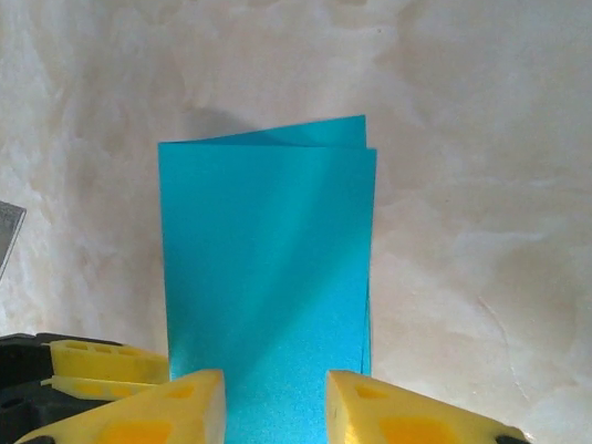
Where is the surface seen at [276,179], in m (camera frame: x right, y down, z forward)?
(-0.007, -0.015, 0.154)

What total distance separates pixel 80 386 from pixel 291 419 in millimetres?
77

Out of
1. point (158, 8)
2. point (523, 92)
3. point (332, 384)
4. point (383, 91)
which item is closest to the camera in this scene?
point (332, 384)

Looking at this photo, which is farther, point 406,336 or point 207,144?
point 207,144

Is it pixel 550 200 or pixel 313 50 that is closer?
pixel 550 200

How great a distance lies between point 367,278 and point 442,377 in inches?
1.38

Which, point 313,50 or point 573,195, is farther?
point 313,50

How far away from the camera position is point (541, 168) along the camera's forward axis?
10.4cm

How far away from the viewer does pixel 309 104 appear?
145mm

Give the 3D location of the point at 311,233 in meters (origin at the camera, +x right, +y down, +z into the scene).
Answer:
(0.005, 0.004, 0.149)

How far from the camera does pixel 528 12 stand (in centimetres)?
10.3

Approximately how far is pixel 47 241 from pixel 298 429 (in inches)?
9.81

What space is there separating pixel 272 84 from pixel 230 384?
0.393ft

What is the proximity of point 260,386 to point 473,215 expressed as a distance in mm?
104

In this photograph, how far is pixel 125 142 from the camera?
225 mm

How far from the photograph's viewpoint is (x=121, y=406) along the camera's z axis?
0.233ft

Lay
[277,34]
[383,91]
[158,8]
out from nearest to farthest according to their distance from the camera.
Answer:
[383,91] → [277,34] → [158,8]

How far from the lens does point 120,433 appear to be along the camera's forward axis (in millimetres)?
68

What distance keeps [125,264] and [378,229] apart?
16.1 centimetres

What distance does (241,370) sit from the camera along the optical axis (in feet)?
0.569

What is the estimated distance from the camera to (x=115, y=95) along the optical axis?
0.227 m

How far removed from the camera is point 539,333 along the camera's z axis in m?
0.108

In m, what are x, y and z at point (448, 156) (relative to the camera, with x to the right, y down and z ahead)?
(0.040, -0.017, 0.118)
